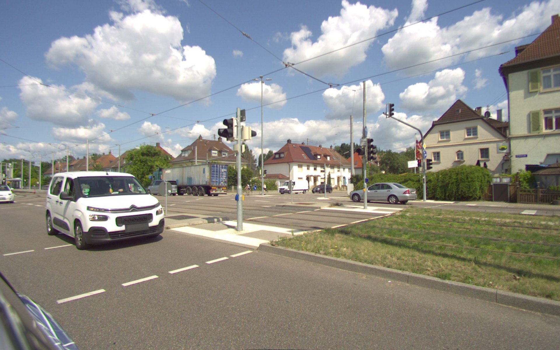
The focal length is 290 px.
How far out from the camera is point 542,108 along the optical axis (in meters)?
21.5

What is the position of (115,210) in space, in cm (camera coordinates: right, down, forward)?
(-385, 86, 699)

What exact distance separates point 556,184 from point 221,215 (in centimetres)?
2355

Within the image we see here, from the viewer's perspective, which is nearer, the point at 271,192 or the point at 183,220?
the point at 183,220

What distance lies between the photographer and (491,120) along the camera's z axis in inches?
1714

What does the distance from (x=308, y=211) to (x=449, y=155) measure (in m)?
36.5

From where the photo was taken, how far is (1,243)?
286 inches

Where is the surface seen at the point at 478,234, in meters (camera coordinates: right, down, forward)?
(5.24, 1.52, 7.51)

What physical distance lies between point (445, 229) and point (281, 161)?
5763 cm

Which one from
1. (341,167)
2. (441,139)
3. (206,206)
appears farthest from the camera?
(341,167)

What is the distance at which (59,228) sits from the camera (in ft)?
24.5

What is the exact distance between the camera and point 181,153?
2422 inches

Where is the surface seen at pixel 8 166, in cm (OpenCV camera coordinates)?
(-4058, -104, 4413)

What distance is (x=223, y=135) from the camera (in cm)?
865

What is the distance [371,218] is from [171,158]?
6241cm

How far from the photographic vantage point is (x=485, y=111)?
42.8 m

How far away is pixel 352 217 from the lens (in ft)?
37.7

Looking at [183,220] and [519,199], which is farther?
[519,199]

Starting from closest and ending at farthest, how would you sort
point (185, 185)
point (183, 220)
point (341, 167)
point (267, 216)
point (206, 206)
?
point (183, 220)
point (267, 216)
point (206, 206)
point (185, 185)
point (341, 167)

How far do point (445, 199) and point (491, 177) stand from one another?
3.29 metres

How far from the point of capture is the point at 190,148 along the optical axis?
6103 centimetres

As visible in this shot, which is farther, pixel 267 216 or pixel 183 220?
pixel 267 216

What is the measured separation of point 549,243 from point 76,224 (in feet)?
34.2
